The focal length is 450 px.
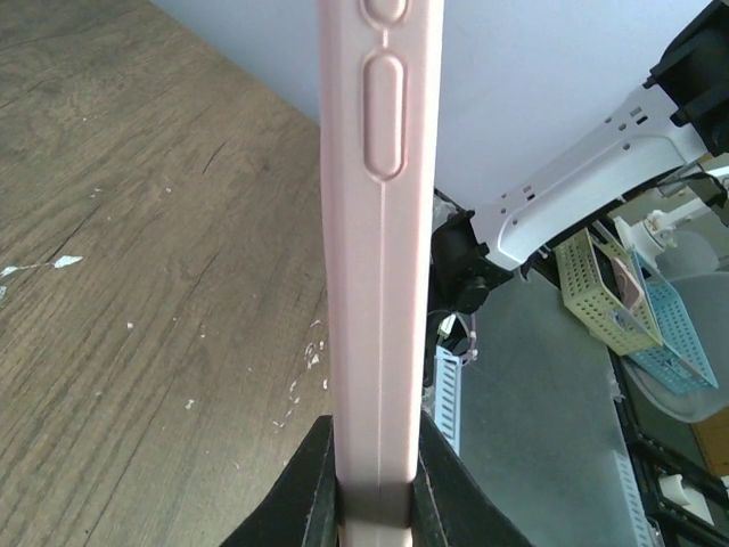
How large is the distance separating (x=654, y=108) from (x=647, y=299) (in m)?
0.722

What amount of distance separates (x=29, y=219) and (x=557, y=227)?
1.476 ft

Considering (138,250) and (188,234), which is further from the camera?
(188,234)

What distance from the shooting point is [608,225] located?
127.1 centimetres

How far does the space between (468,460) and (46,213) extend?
0.472 metres

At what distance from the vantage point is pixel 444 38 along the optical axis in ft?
2.072

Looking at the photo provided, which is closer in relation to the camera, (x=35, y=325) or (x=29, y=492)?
(x=29, y=492)

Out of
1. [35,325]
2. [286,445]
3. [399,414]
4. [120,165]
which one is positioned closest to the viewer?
[399,414]

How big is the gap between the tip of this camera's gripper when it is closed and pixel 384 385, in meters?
0.041

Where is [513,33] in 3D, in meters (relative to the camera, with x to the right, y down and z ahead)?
(0.200, -0.339, 0.614)

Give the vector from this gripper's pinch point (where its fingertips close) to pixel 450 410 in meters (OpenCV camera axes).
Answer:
(0.094, 0.121, 0.425)

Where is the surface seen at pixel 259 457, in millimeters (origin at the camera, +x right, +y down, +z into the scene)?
(-89, 145, 358)

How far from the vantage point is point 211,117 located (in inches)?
21.20

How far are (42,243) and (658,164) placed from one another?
0.495 metres

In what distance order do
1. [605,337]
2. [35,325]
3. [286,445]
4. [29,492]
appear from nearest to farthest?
1. [29,492]
2. [35,325]
3. [286,445]
4. [605,337]

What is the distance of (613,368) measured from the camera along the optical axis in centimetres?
86.5

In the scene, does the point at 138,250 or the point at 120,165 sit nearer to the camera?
the point at 138,250

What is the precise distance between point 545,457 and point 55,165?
63.6 cm

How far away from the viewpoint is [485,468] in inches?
19.89

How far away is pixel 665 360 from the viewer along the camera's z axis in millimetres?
923

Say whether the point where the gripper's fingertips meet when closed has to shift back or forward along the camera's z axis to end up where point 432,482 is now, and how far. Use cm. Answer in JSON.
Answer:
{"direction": "back", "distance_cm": 3.2}

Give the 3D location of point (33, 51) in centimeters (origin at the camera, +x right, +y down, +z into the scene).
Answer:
(-32.8, -22.0, 43.2)

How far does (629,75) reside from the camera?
24.77 inches

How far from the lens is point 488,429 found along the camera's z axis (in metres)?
0.543

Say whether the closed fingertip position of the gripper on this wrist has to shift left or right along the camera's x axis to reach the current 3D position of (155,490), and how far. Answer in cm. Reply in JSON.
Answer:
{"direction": "left", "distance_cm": 14.6}

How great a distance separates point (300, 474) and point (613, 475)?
75.3cm

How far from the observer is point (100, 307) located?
13.53 inches
